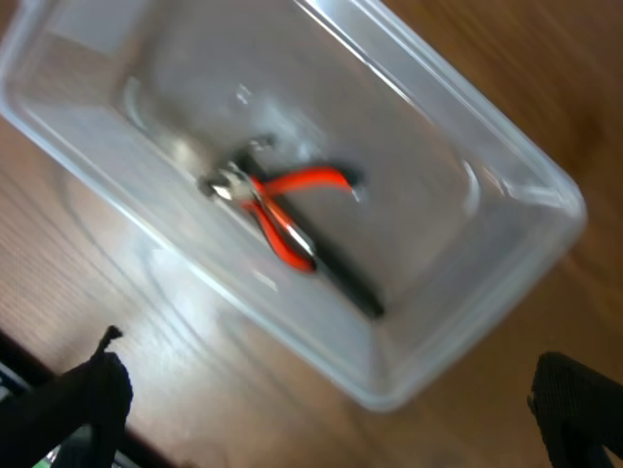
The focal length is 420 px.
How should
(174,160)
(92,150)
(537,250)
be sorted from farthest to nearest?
(174,160), (92,150), (537,250)

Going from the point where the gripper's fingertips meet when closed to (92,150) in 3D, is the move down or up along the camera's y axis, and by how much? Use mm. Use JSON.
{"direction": "up", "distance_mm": 89}

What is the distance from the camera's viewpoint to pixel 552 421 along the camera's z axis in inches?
3.41

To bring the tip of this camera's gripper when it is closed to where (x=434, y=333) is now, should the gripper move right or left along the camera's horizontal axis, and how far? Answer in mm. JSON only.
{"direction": "right", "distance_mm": 78}

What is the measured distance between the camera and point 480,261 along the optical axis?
34.3 cm

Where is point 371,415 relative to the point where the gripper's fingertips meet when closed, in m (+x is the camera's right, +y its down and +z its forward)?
(0.052, 0.132, 0.290)

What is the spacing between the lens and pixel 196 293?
37.4 cm

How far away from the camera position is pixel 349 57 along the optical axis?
0.32 meters

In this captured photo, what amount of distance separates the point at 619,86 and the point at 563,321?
0.19 m

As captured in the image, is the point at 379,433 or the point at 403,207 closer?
the point at 403,207

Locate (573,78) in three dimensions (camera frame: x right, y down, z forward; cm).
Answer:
(19.8, -11.8, 30.9)

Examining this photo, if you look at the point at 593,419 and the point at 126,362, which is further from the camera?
the point at 126,362

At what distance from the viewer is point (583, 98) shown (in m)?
0.31

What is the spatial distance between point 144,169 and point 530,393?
387 millimetres

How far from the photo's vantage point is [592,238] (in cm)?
33.3

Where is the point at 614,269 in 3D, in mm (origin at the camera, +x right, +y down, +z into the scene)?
(251, 30, 337)

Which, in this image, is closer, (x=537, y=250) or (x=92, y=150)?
(x=537, y=250)

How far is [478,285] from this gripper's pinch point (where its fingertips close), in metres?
0.21

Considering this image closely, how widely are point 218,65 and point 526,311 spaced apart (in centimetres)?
32.3

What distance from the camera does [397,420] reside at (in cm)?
38.4

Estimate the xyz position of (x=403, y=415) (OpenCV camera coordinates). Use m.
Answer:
(0.084, 0.166, 0.382)

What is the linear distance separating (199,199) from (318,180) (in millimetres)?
104

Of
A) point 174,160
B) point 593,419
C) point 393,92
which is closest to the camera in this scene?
point 593,419

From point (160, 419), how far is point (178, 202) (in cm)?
21.1

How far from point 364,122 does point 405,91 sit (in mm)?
39

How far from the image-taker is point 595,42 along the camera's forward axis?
302 millimetres

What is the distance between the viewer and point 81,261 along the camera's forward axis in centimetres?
37.7
